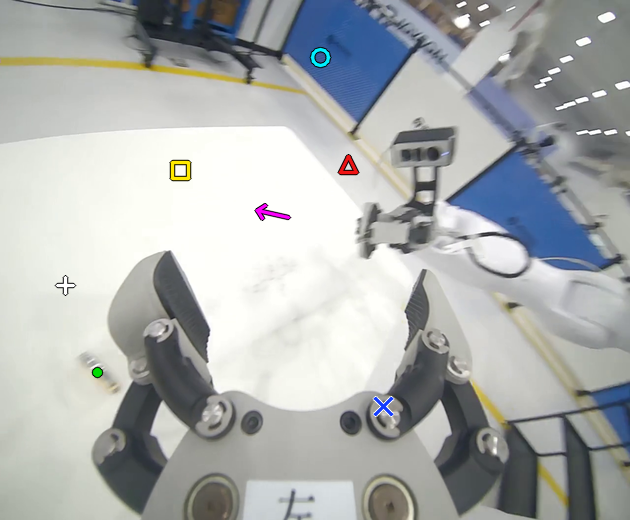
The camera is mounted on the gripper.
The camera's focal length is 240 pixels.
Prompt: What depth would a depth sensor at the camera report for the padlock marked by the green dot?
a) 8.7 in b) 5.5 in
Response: a) 8.7 in

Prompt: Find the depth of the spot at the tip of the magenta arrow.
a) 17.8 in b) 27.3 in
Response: a) 17.8 in

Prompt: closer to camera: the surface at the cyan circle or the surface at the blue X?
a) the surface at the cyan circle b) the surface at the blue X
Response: b) the surface at the blue X

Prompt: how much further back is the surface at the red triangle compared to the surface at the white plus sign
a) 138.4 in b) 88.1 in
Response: b) 88.1 in

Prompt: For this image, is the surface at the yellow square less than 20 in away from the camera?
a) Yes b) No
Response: a) Yes

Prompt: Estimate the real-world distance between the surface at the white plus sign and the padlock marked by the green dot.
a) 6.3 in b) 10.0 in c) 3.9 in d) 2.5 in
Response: c) 3.9 in

